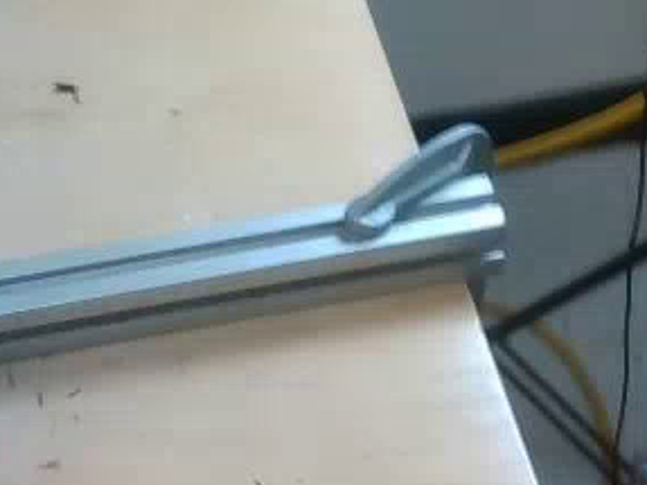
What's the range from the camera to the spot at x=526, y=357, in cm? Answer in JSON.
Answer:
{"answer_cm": 154.7}
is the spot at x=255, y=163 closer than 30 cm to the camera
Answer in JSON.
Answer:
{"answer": false}
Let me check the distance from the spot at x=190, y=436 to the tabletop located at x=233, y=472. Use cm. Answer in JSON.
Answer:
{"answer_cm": 2.5}
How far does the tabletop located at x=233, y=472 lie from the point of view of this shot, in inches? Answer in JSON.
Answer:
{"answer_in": 20.7}
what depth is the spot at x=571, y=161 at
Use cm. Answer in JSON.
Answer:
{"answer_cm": 175.7}
